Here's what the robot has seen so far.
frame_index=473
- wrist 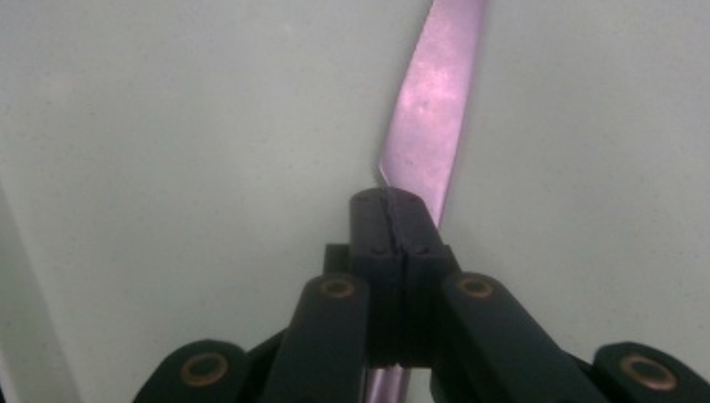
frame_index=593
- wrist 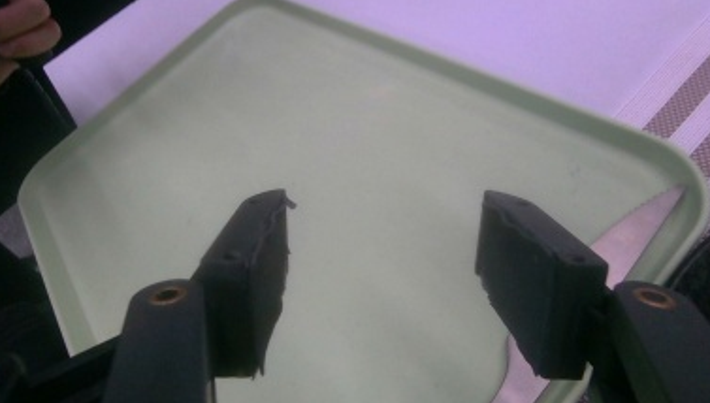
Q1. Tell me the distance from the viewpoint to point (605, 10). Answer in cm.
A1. Approximately 24.3 cm.

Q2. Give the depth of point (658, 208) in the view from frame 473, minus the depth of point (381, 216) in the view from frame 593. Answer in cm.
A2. -9.5 cm.

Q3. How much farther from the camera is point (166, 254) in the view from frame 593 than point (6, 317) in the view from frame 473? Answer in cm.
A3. 14.1 cm.

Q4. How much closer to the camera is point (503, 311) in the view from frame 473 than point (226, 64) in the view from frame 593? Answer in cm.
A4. 26.5 cm.

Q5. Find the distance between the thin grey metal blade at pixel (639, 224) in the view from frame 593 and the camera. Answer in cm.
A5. Approximately 17.1 cm.

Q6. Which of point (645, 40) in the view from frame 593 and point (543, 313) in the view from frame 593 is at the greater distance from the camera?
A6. Point (645, 40) in the view from frame 593.

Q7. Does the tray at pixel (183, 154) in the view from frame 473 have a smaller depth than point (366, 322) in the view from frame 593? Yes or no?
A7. Yes.

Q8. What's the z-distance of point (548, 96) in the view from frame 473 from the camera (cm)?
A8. Approximately 12.3 cm.

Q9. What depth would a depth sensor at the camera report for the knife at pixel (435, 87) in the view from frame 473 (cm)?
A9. Approximately 12.2 cm.

